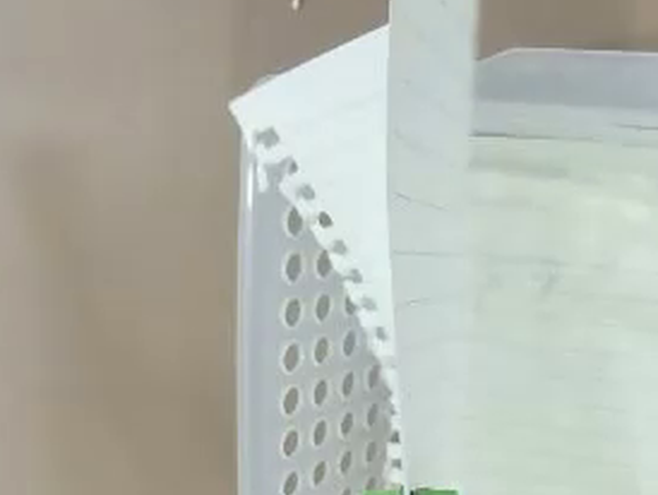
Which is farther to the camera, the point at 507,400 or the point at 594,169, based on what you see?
the point at 507,400

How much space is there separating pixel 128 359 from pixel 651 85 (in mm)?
264

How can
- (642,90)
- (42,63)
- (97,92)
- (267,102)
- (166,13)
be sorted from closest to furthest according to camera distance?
1. (642,90)
2. (267,102)
3. (166,13)
4. (97,92)
5. (42,63)

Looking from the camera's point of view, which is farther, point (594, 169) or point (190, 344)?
point (190, 344)

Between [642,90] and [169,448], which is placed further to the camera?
[169,448]

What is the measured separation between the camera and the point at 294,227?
0.224m

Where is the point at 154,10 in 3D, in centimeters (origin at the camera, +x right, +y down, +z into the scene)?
(-7.2, -9.5, 34.0)

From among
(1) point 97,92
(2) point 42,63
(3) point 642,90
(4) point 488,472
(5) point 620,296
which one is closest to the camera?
(3) point 642,90

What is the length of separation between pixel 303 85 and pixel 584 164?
75 mm

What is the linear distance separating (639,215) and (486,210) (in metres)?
0.042

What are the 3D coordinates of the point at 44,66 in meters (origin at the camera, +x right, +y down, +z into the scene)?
(-0.134, -0.085, 0.388)

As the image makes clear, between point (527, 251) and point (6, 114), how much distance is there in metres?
0.285

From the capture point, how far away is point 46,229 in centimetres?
39.3

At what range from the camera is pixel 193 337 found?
338 mm

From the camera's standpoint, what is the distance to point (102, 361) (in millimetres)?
375

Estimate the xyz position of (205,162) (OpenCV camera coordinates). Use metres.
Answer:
(-0.047, -0.032, 0.327)

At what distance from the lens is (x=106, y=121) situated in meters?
0.361

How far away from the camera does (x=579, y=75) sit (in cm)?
16.5

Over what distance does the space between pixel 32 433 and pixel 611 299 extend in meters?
0.305

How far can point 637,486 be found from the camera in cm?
22.9

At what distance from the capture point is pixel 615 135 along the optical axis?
0.205m

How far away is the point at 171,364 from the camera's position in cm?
34.7
